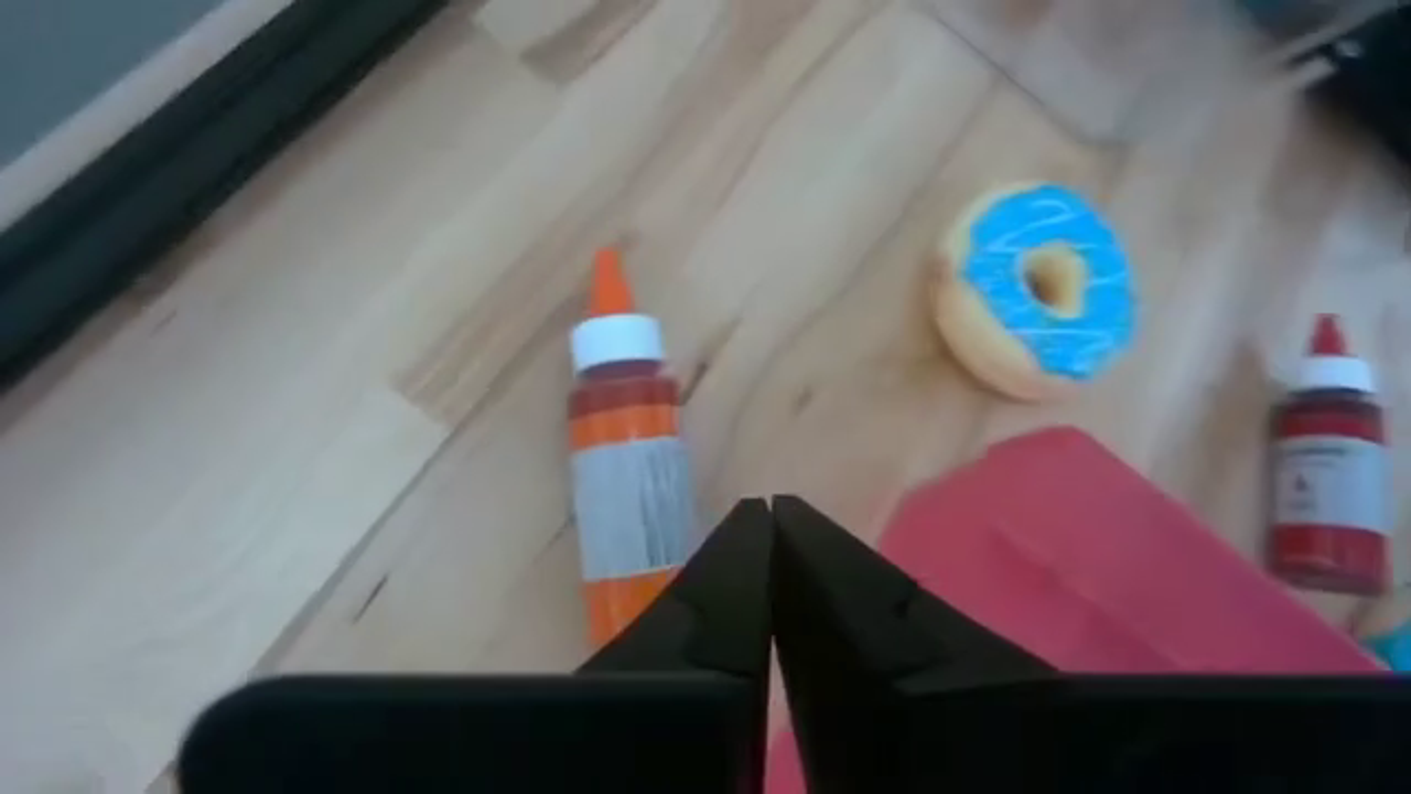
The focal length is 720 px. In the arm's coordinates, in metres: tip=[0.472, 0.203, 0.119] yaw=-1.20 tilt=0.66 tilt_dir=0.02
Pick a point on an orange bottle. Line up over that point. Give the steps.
Orange bottle: at (625, 459)
Going straight down, the gripper lands at: (662, 560)
Gap right in the picture ≈ -0.011 m
Gap up in the picture ≈ 0.028 m
Picture right, in the arm's axes = (cos(yaw), sin(yaw)) = (cos(-1.20), sin(-1.20)) = (0.362, -0.932)
Picture up, in the arm's axes = (-sin(yaw), cos(yaw)) = (0.932, 0.362)
Move = gap right × picture right + gap up × picture up = -0.011 × (0.362, -0.932) + 0.028 × (0.932, 0.362) = (0.022, 0.020) m
Target = tip + move = (0.472, 0.203) + (0.022, 0.020) = (0.494, 0.223) m
Length of the move = √(0.022² + 0.020²) = 0.030 m
Lined up before the move (within 0.02 m)? 0.030 ≥ 0.02, so no
